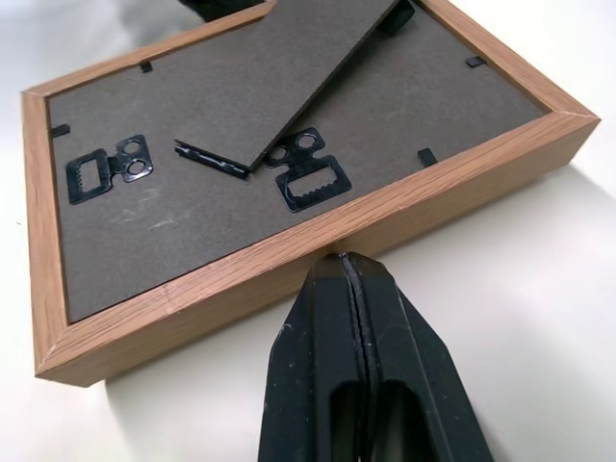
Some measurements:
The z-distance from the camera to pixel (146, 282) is 0.096 m.
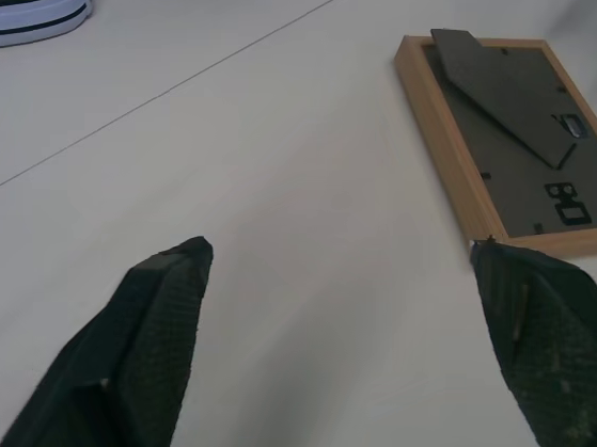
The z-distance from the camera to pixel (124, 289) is 0.072 m.
